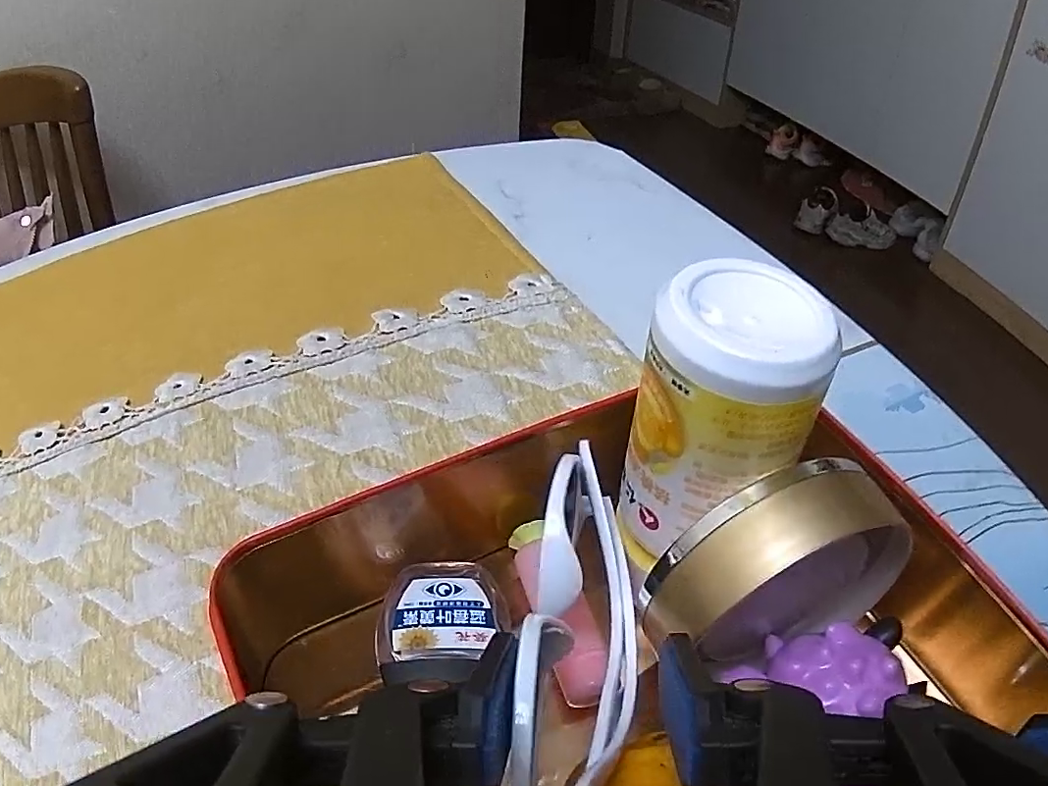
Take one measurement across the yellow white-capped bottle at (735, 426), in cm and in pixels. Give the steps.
Actual size: about 4.2 cm
Opposite edges: (636, 409), (807, 439)
Size in the image = sqrt((807 - 636)^2 + (439 - 409)^2) = 174 px
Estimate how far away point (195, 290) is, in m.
0.336
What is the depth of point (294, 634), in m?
0.205
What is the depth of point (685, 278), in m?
0.168
